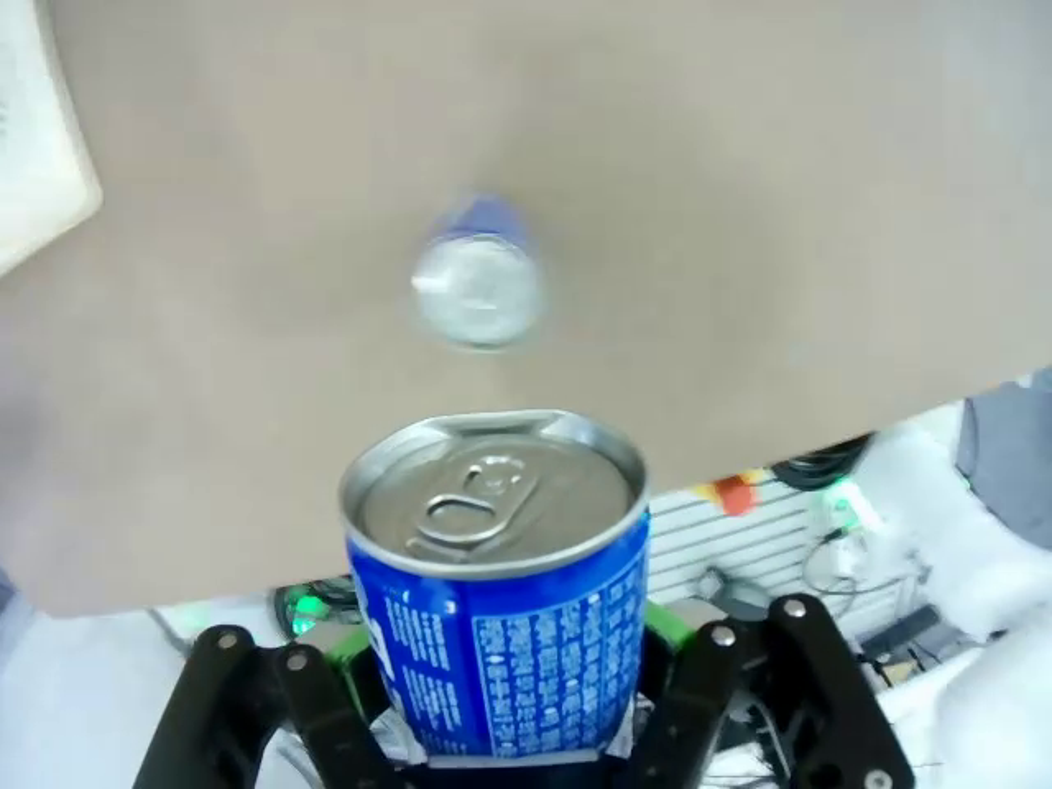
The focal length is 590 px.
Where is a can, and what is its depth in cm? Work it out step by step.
Position in the image: (498, 526)
Edges: (358, 595), (645, 575)
Apparent size = √((645 − 358)² + (595 − 575)²) = 288 px
Real size ≈ 4.5 cm
Depth = focal length × real size / apparent size = 590 × 4.5 / 288 = 9.2 cm
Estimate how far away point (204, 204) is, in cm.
32.7
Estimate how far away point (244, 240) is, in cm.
34.1
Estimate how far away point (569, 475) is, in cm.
9.4
